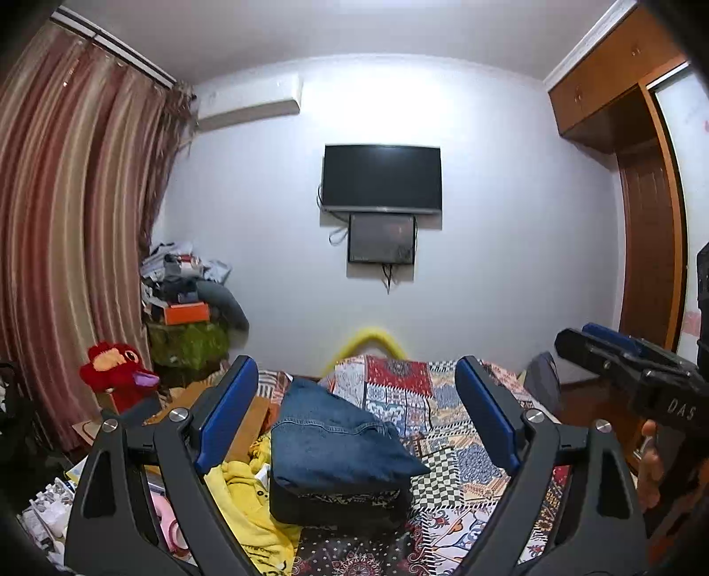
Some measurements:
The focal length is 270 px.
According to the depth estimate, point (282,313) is 1.75 metres from the camera.
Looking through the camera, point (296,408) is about 0.46 metres away.
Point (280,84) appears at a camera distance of 1.44 metres.
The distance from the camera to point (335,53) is 1.49 metres.
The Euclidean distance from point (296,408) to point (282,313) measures 1.34 metres.
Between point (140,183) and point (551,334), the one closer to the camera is point (140,183).
